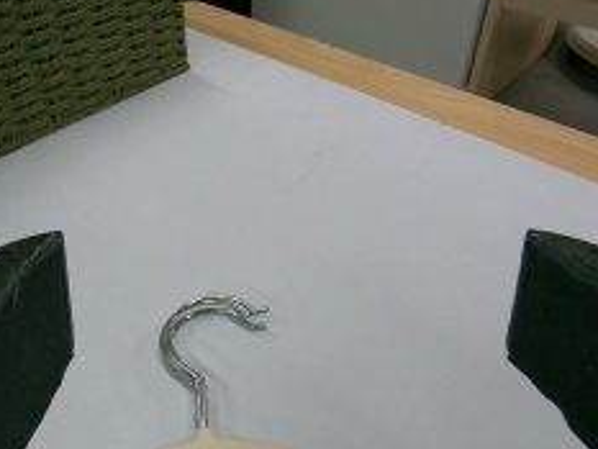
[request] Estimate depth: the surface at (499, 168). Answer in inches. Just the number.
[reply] 16.0
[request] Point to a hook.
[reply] (173, 342)
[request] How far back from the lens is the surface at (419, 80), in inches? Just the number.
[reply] 21.4
